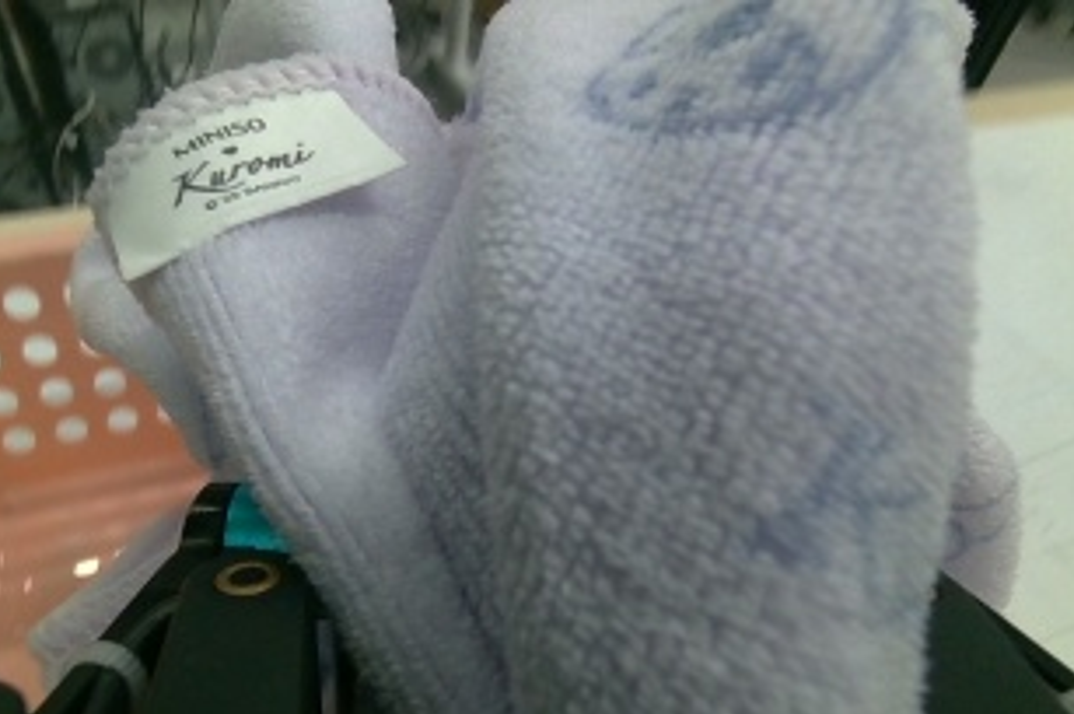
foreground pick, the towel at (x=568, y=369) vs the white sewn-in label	towel
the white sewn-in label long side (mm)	33
